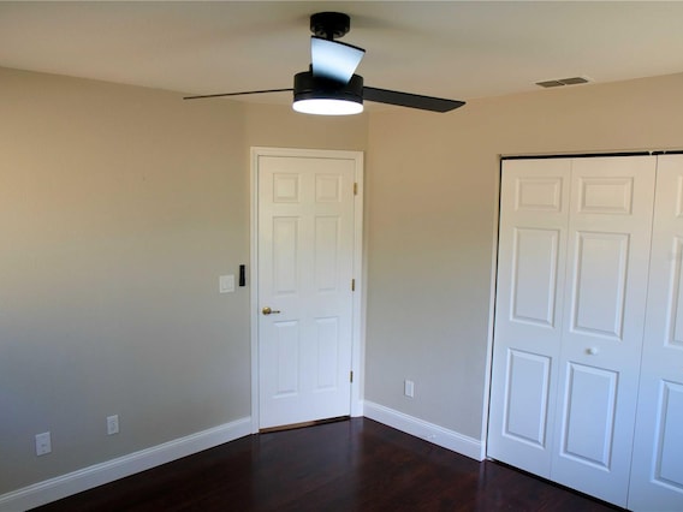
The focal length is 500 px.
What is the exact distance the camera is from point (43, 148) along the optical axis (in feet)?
8.69

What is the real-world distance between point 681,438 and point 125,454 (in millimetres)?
3205

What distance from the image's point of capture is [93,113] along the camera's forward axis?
2799mm

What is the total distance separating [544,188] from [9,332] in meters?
3.14

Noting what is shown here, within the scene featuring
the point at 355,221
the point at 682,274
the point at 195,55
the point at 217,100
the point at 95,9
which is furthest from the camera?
the point at 355,221

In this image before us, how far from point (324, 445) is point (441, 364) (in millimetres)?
1025

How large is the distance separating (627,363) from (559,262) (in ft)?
2.18

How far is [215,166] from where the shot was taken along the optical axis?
11.0ft

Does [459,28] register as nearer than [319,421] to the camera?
Yes

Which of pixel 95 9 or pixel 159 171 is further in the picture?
pixel 159 171

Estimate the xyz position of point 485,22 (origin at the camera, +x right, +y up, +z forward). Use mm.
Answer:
(512, 836, 1817)

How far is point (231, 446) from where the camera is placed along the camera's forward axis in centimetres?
355

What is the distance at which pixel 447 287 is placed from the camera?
11.6 ft

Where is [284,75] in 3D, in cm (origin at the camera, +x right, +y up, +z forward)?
(-30, 95, 263)

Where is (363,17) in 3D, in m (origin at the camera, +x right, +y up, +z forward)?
(0.08, 0.83, 1.76)

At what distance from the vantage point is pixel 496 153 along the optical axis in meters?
3.25

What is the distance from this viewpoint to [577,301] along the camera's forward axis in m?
3.04

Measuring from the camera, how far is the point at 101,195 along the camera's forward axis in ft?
9.42

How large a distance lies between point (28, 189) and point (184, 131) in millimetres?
976

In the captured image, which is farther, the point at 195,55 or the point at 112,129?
the point at 112,129

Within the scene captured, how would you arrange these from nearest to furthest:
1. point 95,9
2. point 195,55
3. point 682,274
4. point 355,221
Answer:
1. point 95,9
2. point 195,55
3. point 682,274
4. point 355,221

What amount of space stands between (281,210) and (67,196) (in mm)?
1400

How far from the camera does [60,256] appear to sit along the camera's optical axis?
9.01 feet
